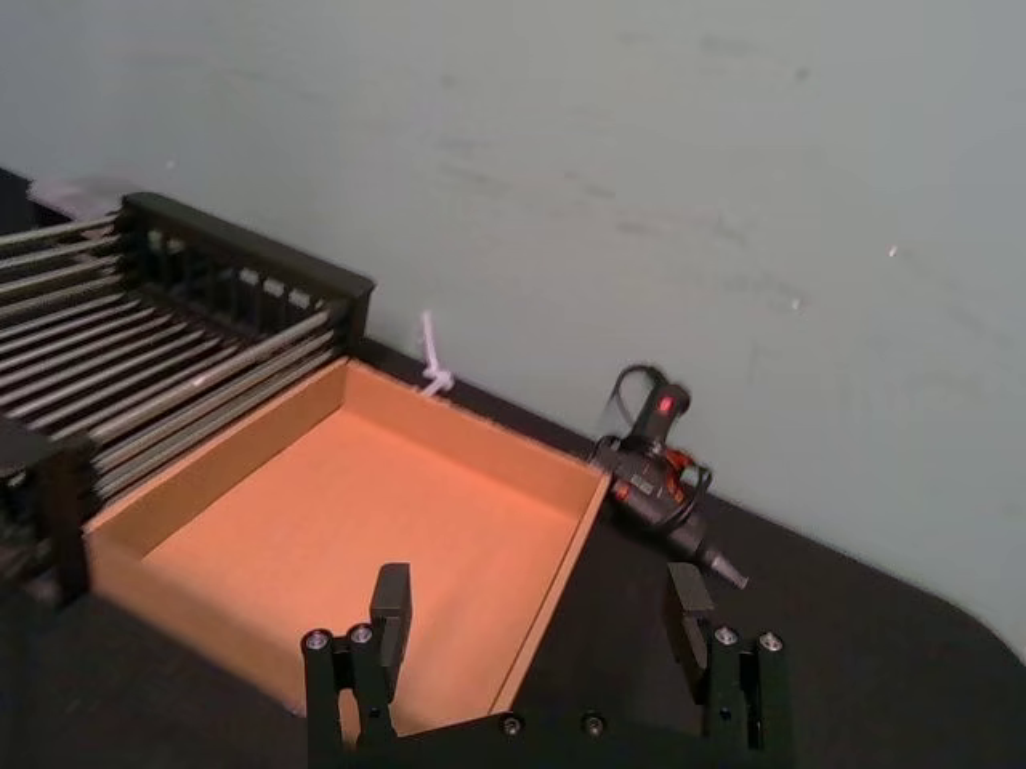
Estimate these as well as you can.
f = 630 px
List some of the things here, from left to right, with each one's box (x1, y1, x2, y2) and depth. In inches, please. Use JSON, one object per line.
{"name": "black metal roller rack", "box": [0, 194, 374, 602], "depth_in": 17.8}
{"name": "orange cardboard box", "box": [87, 360, 608, 734], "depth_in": 13.7}
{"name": "white zip tie", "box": [422, 311, 455, 396], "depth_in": 19.7}
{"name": "black heat gun", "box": [593, 364, 747, 590], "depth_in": 15.9}

